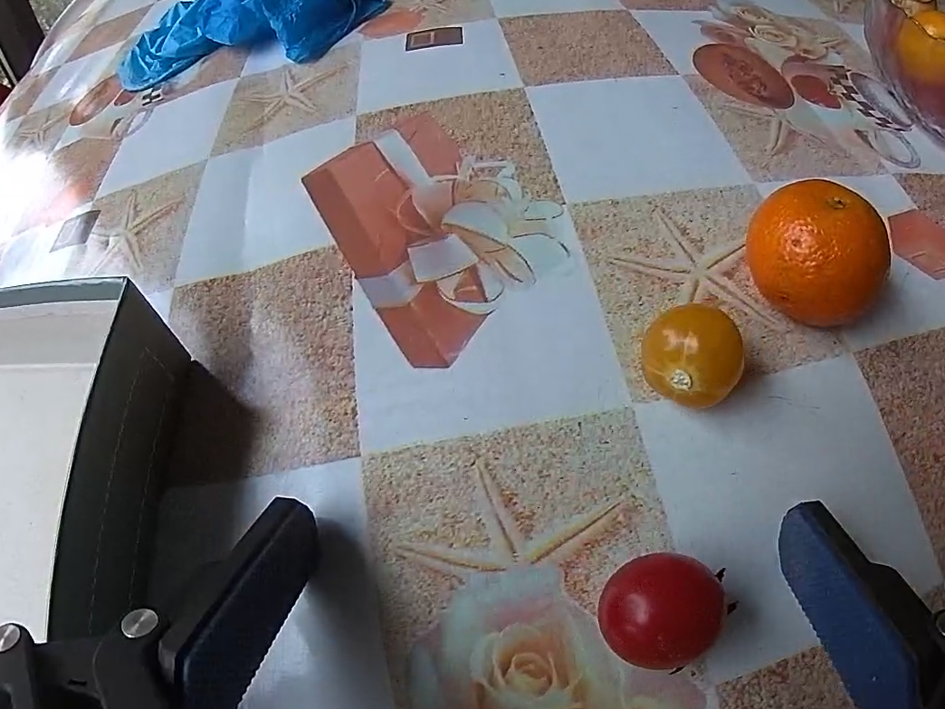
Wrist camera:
need width of the small yellow fruit
Report lengths in cm.
Answer:
2.3 centimetres.
Camera-wise, the blue plastic bag or the large orange, which is closer?
Answer:
The large orange.
Next, the distance between the small yellow fruit at (x=692, y=356) and the red tomato at (x=662, y=610). Report lengths in cm.
Answer:
5.2 centimetres.
